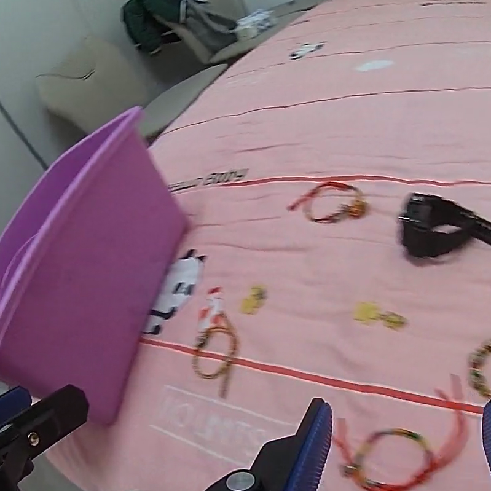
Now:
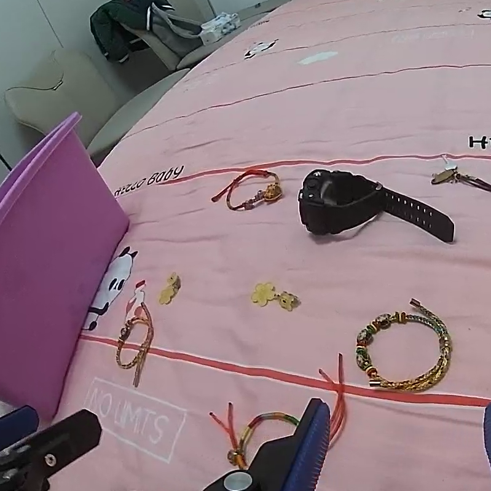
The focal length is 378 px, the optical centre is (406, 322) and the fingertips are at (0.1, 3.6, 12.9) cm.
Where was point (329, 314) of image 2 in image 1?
[437, 336]
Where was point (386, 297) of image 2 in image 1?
out of view
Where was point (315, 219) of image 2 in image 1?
[420, 244]
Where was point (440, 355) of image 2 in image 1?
out of view
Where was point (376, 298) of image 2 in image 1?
[482, 324]
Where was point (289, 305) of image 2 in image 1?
[395, 324]
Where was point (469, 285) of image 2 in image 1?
out of view
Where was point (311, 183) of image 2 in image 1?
[413, 207]
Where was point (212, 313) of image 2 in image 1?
[307, 327]
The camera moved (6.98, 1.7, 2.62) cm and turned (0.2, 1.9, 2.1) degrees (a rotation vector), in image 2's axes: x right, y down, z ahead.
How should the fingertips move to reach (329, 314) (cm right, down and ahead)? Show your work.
In image 1: (437, 336)
Lens distortion: small
Without the rotation = (437, 336) rotated by (-0.2, -1.9, -2.1) degrees = (425, 336)
Shift in x = 425 − 329 = 96 px
Pixels from centre = 425 − 406 = 19 px
Depth = (focal length × move right − pixels from centre × move ahead) ÷ shift = (378 × 6.98 − 19 × 2.62) ÷ 96 = (2638.44 − 49.78) ÷ 96 = 2588.66 ÷ 96 = 27.0 cm
Right of the camera = (x − centre x) × depth ÷ focal length = (329 − 406) × 27.0 ÷ 378 = -5.5 cm
Down from the camera = (y − centre y) × depth ÷ focal length = (314 − 322) × 27.0 ÷ 378 = -0.6 cm
From the fingertips = (right, down, depth) − fingertips = (-5.5, -0.6, 27.0) − (0.1, 3.6, 12.9) = (-5.6, -4.2, 14.1) cm
Would the fingertips close on that exact spot? no
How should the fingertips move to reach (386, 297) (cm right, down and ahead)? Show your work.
In image 1: out of view, so can't triangulate
Estimated depth ≈ 26.3 cm
Right of the camera = (x − centre x) × depth ÷ focal length = (386 − 406) × 26.3 ÷ 378 = -1.4 cm
Down from the camera = (y − centre y) × depth ÷ focal length = (297 − 322) × 26.3 ÷ 378 = -1.7 cm
From the fingertips = (right, down, depth) − fingertips = (-1.4, -1.7, 26.3) − (0.1, 3.6, 12.9) = (-1.5, -5.3, 13.4) cm
Would the fingertips close on that exact spot? no
